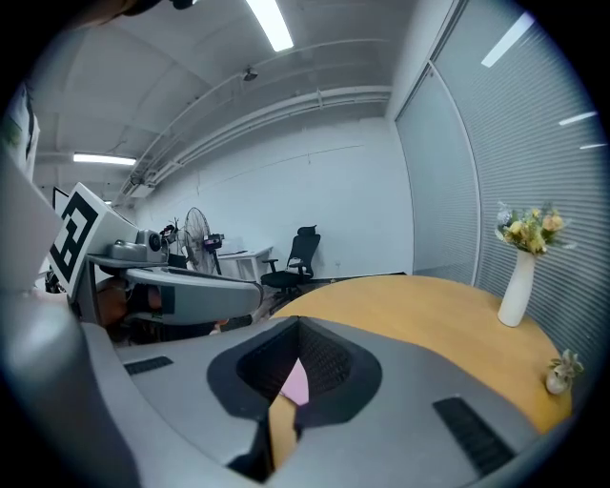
- estimated 3D distance, the spot at pixel 268,188 to the spot at pixel 323,165 (metres): 1.0
- estimated 3D distance, the spot at pixel 288,322 to the spot at pixel 188,168 (metres): 4.0
- estimated 3D distance, the spot at pixel 226,240 to the spot at pixel 331,246 (metres): 1.6
- farther one between the spot at pixel 288,322 and the spot at pixel 226,240: spot at pixel 226,240
- distance camera to the spot at pixel 331,246 (metres): 2.2
